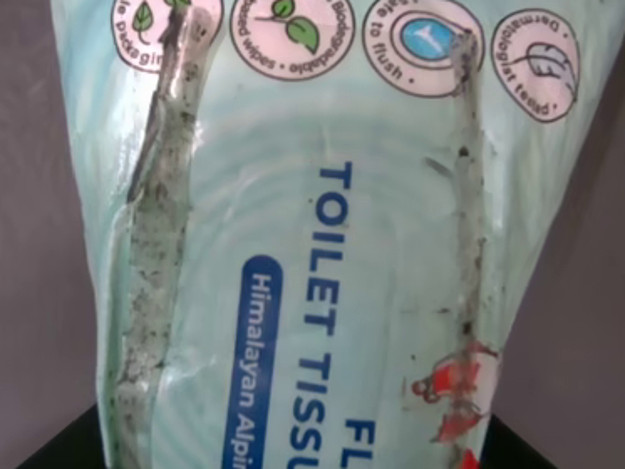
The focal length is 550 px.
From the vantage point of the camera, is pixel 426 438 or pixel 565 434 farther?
pixel 565 434

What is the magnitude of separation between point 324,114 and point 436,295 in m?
0.025

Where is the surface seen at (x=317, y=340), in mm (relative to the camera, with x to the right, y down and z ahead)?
(1, 12, 64)

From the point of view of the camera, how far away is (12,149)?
0.093m

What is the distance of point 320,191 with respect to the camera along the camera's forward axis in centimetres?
6.3

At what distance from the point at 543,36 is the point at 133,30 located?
5.1 cm

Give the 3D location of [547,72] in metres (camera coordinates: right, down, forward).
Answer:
(0.029, -0.020, 0.068)

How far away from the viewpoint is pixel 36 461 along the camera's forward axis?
0.209 feet

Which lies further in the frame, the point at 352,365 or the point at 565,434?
the point at 565,434

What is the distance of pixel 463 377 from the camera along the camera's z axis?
2.62 inches

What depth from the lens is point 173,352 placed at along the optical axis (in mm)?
64

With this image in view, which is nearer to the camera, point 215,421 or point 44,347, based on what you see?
point 215,421

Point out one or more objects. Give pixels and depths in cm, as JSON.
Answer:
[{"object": "pale green toilet tissue pack", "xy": [330, 265], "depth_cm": 6.4}]

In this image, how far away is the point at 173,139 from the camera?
6.3 centimetres

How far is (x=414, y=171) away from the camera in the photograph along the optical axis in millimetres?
64

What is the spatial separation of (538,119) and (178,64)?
4.4 centimetres

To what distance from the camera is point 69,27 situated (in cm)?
6.5

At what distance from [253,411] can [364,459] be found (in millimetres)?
14
